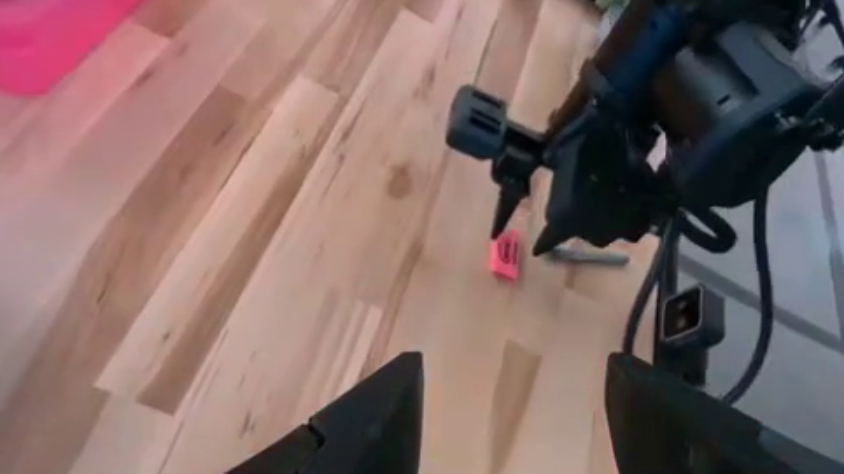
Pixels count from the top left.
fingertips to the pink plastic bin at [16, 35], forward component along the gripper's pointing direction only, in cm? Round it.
About 24 centimeters
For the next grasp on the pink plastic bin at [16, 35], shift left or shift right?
Left
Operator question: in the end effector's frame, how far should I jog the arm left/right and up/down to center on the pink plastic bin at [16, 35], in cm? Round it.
27 centimeters left / 8 centimeters up
